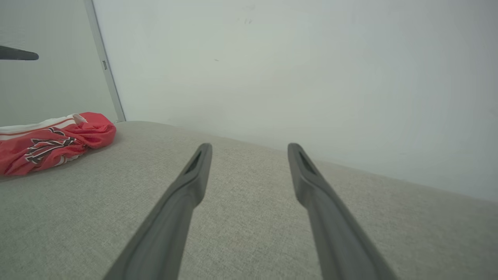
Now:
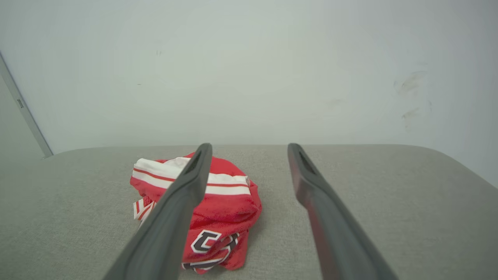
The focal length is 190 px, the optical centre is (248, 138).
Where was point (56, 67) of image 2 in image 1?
[140, 31]
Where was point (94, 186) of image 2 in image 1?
[138, 181]
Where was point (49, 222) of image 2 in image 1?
[68, 223]
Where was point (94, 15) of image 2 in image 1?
out of view
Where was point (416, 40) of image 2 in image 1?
out of view
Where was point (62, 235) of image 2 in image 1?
[71, 259]
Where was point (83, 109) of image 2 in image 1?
[157, 80]
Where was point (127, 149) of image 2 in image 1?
[189, 134]
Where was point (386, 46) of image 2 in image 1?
out of view
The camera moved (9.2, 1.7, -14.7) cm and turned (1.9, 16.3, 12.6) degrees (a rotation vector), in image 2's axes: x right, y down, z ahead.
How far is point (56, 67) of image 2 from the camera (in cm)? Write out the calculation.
In image 1: (140, 31)
Lens distortion: too large to triangulate
Estimated depth: about 68.5 cm
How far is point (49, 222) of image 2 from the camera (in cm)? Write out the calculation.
In image 1: (68, 223)
Lens distortion: too large to triangulate
Estimated depth: about 28.9 cm
